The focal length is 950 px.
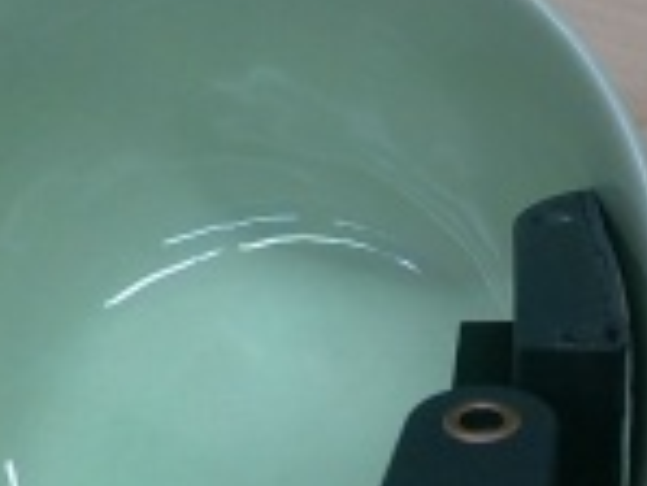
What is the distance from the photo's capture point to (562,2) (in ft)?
0.831

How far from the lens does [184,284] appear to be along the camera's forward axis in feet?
0.540

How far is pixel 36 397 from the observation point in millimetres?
150

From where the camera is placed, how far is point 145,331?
0.526ft

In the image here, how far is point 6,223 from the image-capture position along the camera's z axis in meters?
0.143

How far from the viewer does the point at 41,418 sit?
150 millimetres
